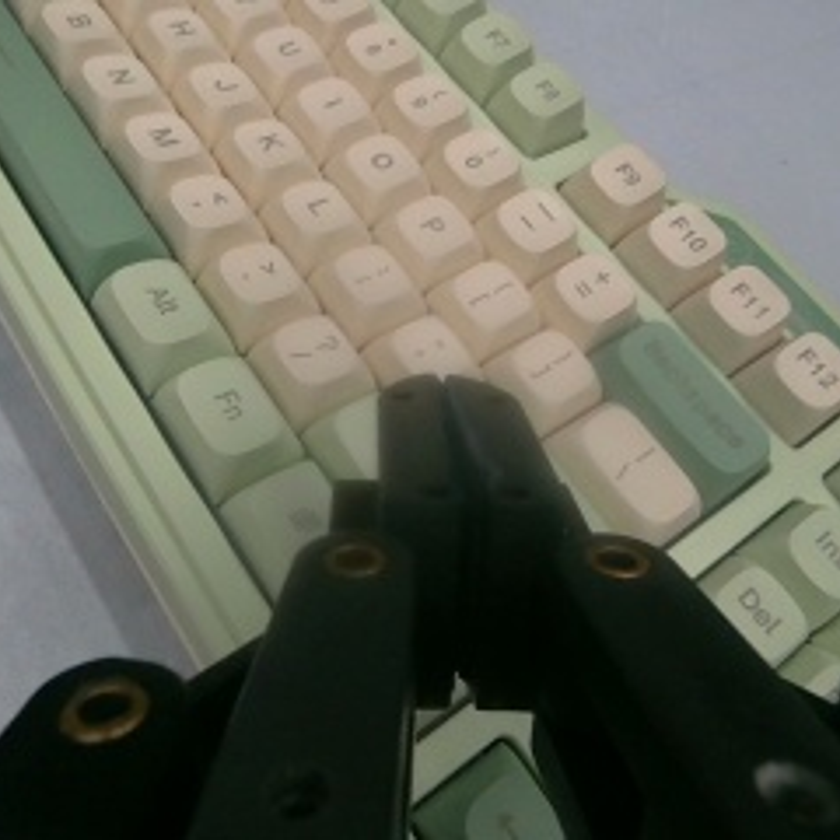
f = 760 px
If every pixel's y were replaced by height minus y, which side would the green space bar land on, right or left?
left
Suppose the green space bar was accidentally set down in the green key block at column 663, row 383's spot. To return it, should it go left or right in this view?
left
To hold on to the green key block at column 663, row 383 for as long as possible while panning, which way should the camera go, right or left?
right
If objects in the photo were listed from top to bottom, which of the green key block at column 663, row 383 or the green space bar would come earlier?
the green space bar
